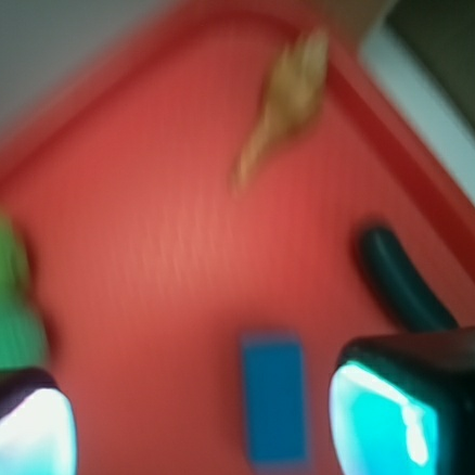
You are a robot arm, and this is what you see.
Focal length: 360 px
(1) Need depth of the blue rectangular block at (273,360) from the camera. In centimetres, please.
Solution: I'd estimate 17.7 centimetres.
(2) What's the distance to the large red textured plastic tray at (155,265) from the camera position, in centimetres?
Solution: Depth: 19.1 centimetres.
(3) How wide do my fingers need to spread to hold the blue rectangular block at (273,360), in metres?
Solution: I'd say 0.030 metres.
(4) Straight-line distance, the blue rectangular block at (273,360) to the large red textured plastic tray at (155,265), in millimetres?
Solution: About 78 millimetres, straight-line.
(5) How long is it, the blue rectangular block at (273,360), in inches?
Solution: Roughly 2.6 inches at its longest.
